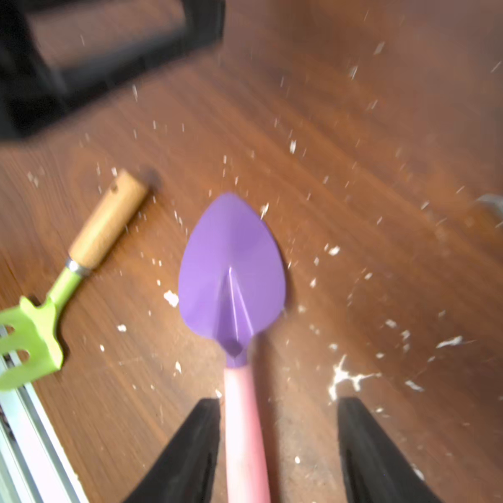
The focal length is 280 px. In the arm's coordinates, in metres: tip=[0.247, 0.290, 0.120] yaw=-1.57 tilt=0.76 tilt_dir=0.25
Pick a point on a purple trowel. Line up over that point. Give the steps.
Purple trowel: at (230, 269)
Where the gripper would land: (305, 376)
Gap right in the picture ≈ -0.052 m
Gap up in the picture ≈ 0.068 m
Picture right, in the arm's axes = (cos(yaw), sin(yaw)) = (cos(-1.57), sin(-1.57)) = (0.001, -1.000)
Picture up, in the arm's axes = (-sin(yaw), cos(yaw)) = (1.000, 0.001)
Move = gap right × picture right + gap up × picture up = -0.052 × (0.001, -1.000) + 0.068 × (1.000, 0.001) = (0.068, 0.052) m
Target = tip + move = (0.247, 0.290) + (0.068, 0.052) = (0.315, 0.342) m
Distance to move = √(0.068² + 0.052²) = 0.086 m
Lined up already (within 0.02 m)? 0.086 ≥ 0.02, so no
